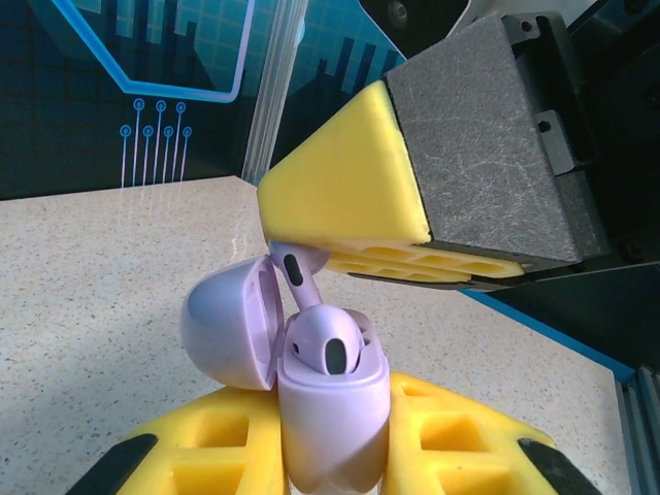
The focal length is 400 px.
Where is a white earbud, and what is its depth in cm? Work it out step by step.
Location: (324, 337)
Opposite edges: (289, 326), (360, 351)
Apparent size = √((360 − 289)² + (351 − 326)²) = 75 px
Real size ≈ 1.4 cm
Depth = focal length × real size ÷ apparent size = 400 × 1.4 ÷ 75 = 7.5 cm
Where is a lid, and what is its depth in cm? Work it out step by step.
Location: (232, 315)
Opposite edges: (232, 265), (232, 386)
Apparent size = 386 − 265 = 121 px
Real size ≈ 2.2 cm
Depth = focal length × real size ÷ apparent size = 400 × 2.2 ÷ 121 = 7.3 cm
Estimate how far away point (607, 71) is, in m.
0.097
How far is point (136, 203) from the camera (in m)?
0.572
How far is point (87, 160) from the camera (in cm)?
54.9
